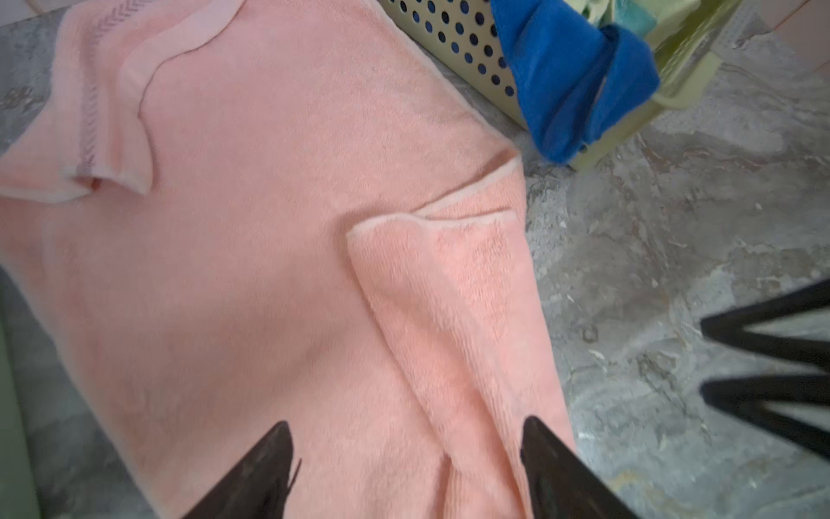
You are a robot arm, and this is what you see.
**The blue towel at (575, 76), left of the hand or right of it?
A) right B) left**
A

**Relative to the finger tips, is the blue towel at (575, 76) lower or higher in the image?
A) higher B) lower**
A

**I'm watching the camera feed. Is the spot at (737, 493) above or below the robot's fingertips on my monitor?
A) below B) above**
A

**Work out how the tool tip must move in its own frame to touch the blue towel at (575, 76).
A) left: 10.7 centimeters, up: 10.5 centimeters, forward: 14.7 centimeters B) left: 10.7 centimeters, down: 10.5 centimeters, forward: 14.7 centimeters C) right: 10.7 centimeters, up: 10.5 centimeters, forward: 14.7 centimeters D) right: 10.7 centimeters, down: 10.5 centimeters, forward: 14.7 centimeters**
C

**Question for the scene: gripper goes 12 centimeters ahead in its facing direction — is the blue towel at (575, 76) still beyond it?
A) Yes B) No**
A

